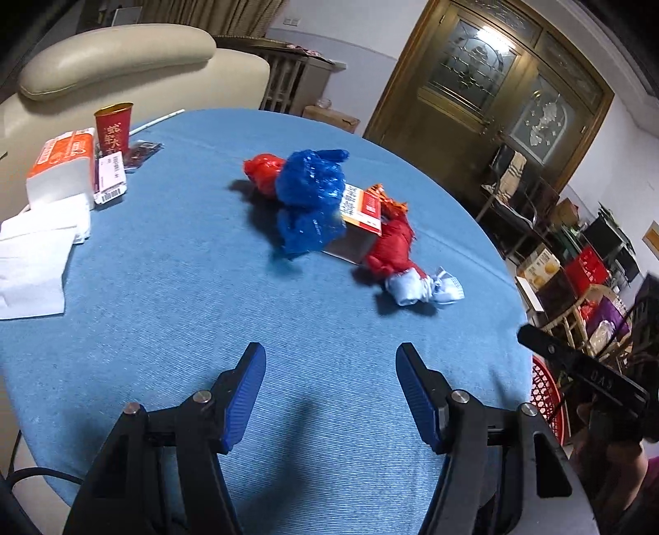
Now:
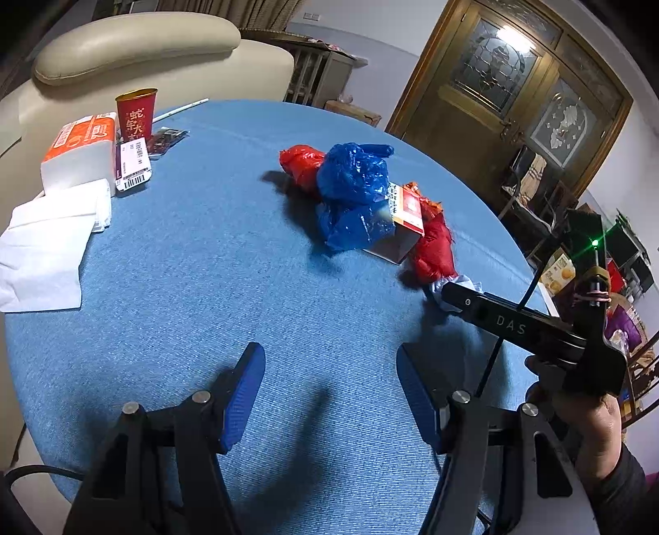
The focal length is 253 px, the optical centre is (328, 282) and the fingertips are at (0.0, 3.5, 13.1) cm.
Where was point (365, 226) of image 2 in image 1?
[317, 229]
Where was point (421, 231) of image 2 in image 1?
[378, 231]
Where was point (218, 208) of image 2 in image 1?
[186, 218]
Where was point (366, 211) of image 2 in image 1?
[319, 214]
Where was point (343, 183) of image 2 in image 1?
[297, 188]
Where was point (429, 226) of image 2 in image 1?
[388, 225]
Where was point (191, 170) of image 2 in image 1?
[163, 183]
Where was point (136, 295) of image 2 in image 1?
[112, 300]
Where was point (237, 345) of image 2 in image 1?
[199, 344]
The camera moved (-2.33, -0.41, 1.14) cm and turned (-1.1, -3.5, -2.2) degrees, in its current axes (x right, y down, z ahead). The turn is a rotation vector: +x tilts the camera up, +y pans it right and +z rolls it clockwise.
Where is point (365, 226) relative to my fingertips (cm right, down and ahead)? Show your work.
In image 1: (317, 229)
Lens distortion: small
Corrected for the turn = (317, 229) rotated by (1.1, 3.5, 2.2) degrees = (335, 224)
Shift in x = 335 − 365 = -30 px
Pixels from centre = 335 − 328 = 7 px
Depth = (focal length × move right − pixels from centre × move ahead) / shift = (253 × (-2.33) − 7 × 1.14) / (-30) = (-589.49 − 7.98) / (-30) = -597.47 / (-30) = 19.9 cm
Right of the camera = (x − centre x) × depth / focal length = (365 − 328) × 19.9 / 253 = 2.9 cm
Down from the camera = (y − centre y) × depth / focal length = (226 − 282) × 19.9 / 253 = -4.4 cm
Offset = (right, down, depth) − fingertips = (2.9, -4.4, 19.9) − (0.0, 3.5, 13.1) = (2.9, -7.9, 6.8) cm
Between the fingers? no
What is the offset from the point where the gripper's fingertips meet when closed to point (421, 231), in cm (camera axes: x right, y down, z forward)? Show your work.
In image 1: (378, 231)
Lens distortion: too large to triangulate
Depth by eye ≈ 22.2 cm
Right of the camera ≈ 8.8 cm
Down from the camera ≈ -4.8 cm
Offset = (right, down, depth) − fingertips = (8.8, -4.8, 22.2) − (0.0, 3.5, 13.1) = (8.8, -8.3, 9.1) cm
Between the fingers? no
